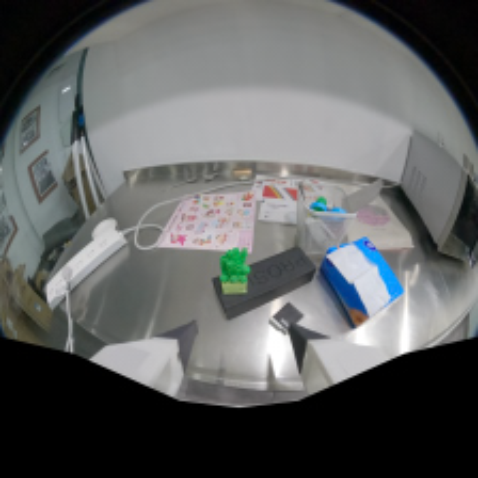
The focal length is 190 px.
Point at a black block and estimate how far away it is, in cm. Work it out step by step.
Position in the image: (272, 278)
Edges: (258, 261), (272, 297)
Size in the image = √((272 - 258)² + (297 - 261)²) = 39 px
Real size ≈ 6.0 cm
Depth = focal length × real size / size in the image = 190 × 6.0 / 39 = 29.2 cm
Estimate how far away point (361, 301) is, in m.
0.207
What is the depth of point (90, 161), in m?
0.597
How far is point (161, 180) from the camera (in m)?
0.630
